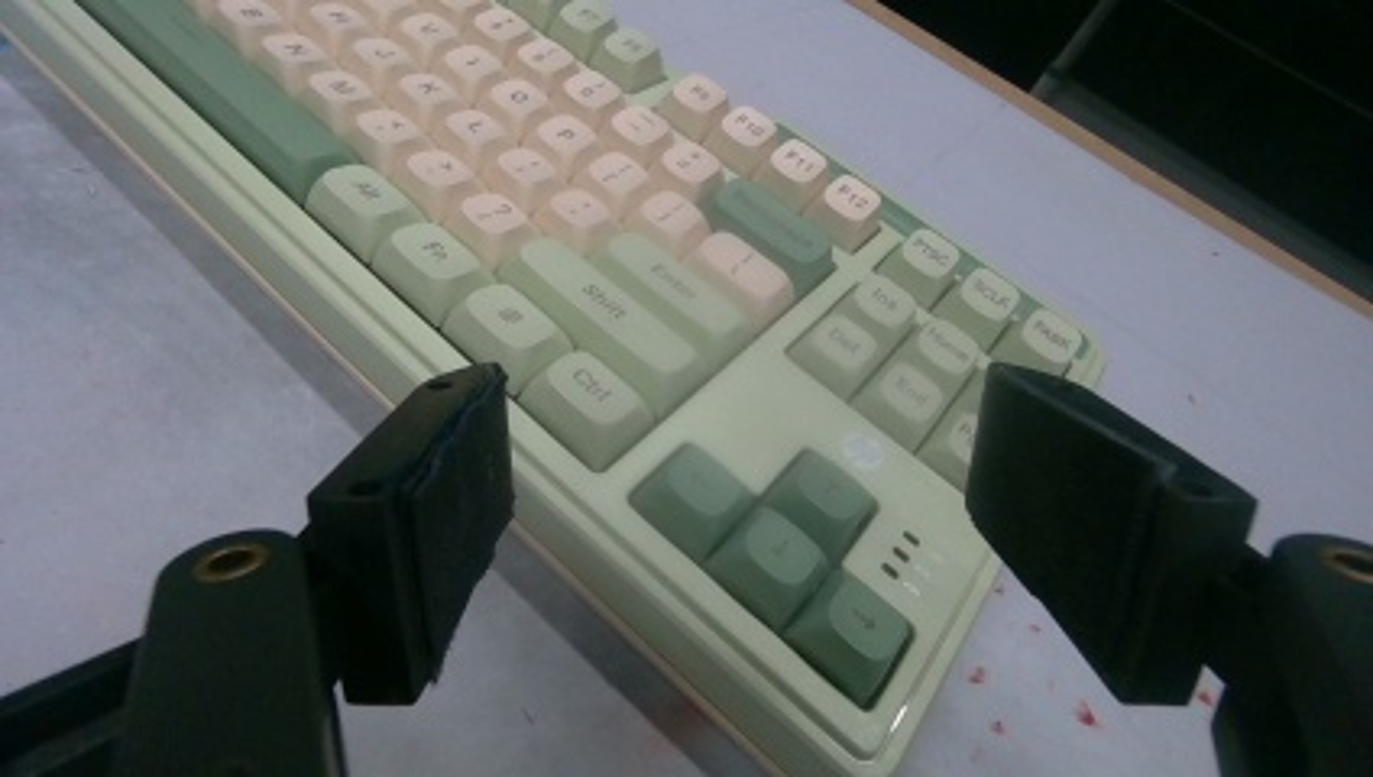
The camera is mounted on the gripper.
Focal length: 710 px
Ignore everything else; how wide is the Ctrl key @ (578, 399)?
about 2.3 centimetres
